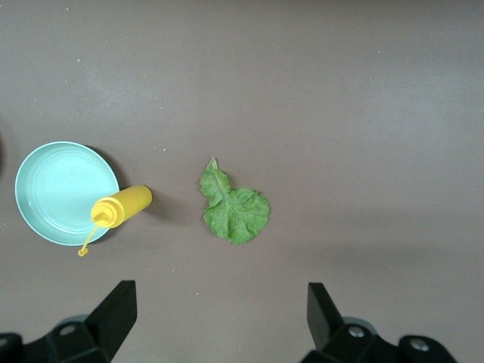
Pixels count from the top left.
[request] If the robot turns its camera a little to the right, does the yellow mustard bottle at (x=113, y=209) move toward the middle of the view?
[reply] No.
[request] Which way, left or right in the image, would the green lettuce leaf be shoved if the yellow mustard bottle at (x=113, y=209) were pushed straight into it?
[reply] Right.
